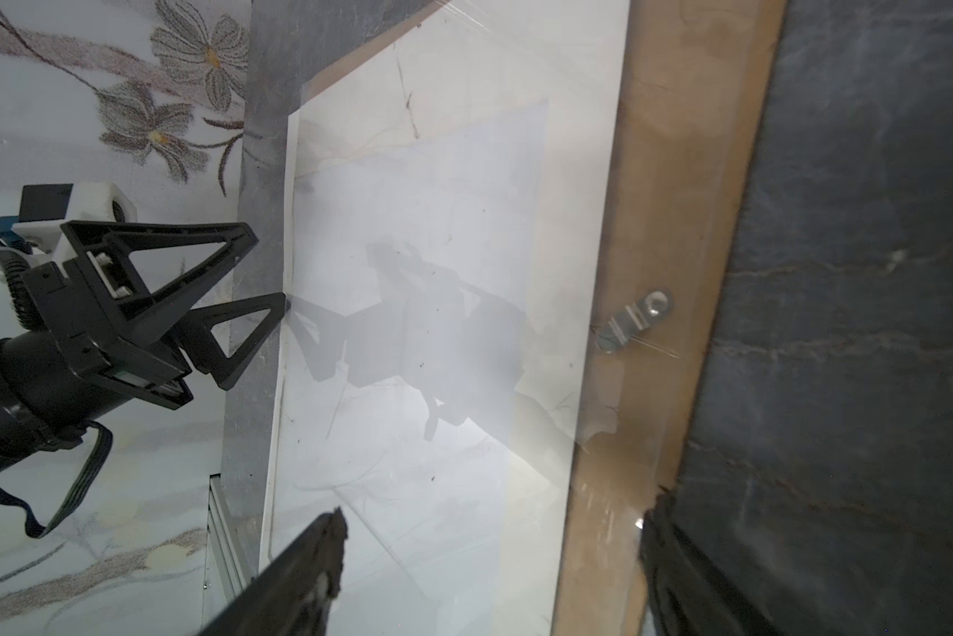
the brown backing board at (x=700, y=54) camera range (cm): 9.4
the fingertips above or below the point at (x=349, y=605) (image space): above
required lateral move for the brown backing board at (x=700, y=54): right
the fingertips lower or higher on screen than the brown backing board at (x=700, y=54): lower
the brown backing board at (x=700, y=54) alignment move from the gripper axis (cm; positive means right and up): (5.5, 10.1)
